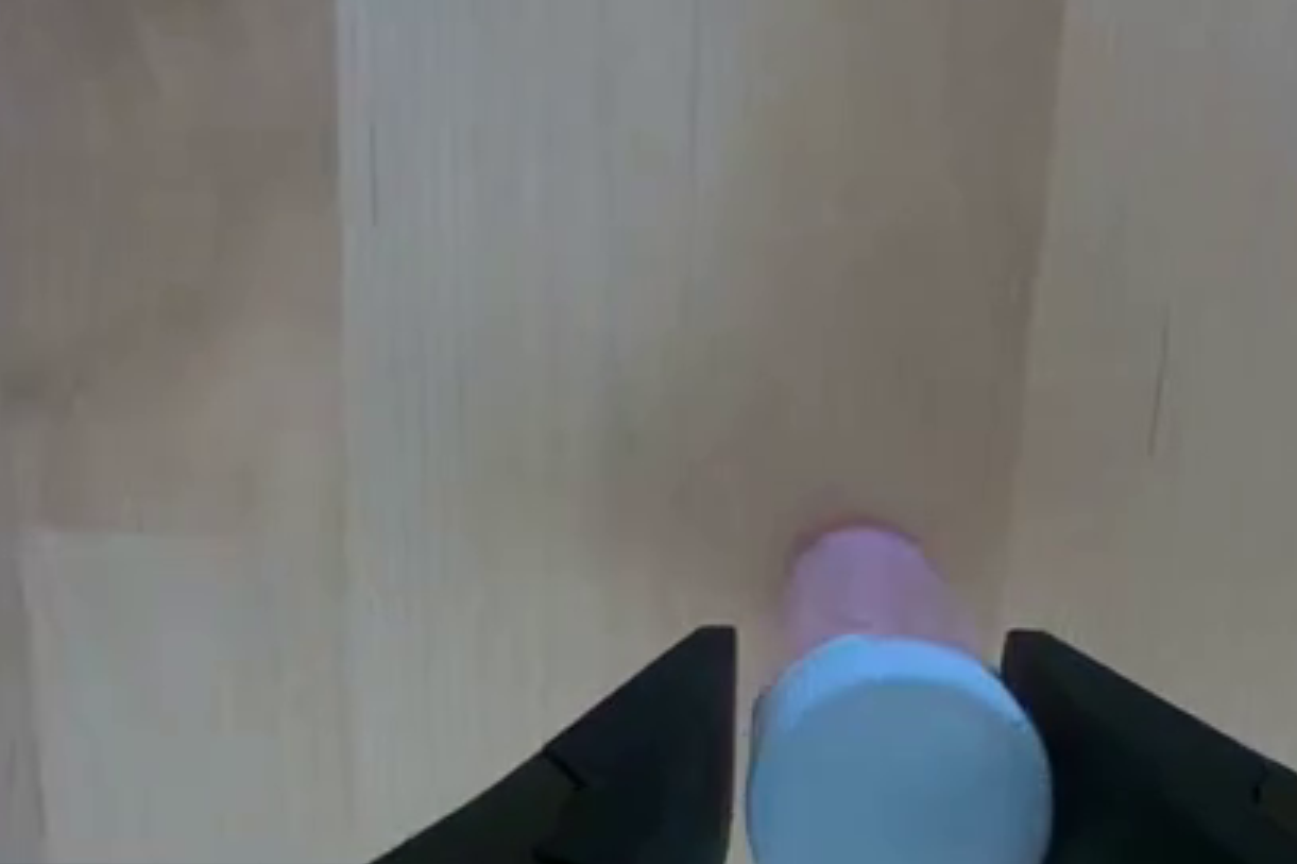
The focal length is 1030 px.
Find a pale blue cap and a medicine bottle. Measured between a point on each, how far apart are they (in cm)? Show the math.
Pale blue cap: at (779, 814), depth ≈ 8.2 cm
Medicine bottle: at (900, 789), depth ≈ 8.2 cm
Difference in the image plane ≈ 1.0 cm
Depth difference = 8.2 − 8.2 = 0.0 cm
Distance = √(difference in the image plane² + depth difference²) = √(1.0² + 0.0²) = 1.0 cm
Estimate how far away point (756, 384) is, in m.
0.140
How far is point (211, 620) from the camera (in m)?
0.148
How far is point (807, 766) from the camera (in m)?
0.082
